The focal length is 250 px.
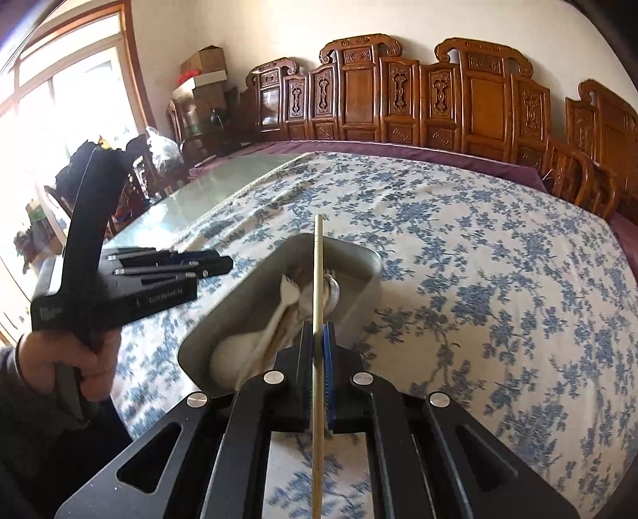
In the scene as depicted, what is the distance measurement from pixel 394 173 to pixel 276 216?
30.3 centimetres

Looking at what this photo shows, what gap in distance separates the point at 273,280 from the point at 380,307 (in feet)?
0.42

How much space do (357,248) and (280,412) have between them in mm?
216

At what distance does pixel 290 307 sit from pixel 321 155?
2.004 ft

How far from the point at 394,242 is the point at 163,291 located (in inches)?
11.93

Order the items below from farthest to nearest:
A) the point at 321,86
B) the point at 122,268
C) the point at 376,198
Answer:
the point at 321,86
the point at 376,198
the point at 122,268

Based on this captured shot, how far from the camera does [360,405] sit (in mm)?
70

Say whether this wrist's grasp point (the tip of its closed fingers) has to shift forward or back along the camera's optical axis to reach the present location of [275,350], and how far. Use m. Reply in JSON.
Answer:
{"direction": "forward", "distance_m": 0.104}

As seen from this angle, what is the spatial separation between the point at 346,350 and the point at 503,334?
0.22 metres

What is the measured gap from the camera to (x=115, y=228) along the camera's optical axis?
971 millimetres

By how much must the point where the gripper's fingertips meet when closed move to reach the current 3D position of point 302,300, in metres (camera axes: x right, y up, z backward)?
(-0.017, 0.004, -0.136)

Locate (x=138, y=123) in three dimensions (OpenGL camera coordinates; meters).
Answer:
(-1.607, 1.303, -1.463)

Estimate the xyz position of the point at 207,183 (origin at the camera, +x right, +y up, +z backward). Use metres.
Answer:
(-0.374, 0.291, -0.739)

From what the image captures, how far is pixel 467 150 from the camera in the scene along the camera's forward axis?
0.94 meters

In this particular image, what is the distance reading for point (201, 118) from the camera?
4.894 feet

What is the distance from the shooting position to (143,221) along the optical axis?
0.63 m

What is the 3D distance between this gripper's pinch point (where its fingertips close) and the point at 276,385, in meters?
0.06

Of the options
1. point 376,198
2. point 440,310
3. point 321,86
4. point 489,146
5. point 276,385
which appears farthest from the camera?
point 321,86

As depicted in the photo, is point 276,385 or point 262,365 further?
point 262,365

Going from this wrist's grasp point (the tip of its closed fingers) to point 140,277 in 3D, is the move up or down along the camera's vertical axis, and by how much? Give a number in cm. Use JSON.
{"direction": "up", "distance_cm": 3.2}

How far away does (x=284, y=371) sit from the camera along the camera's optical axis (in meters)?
0.09

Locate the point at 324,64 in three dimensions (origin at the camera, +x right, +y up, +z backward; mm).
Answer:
(42, 1259, -1120)

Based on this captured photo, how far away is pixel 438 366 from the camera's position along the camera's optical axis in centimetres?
19.9

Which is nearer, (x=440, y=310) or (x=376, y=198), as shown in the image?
(x=440, y=310)

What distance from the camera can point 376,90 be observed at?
1054 millimetres

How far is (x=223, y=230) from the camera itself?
45.9cm

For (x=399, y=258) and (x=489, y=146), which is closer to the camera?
(x=399, y=258)
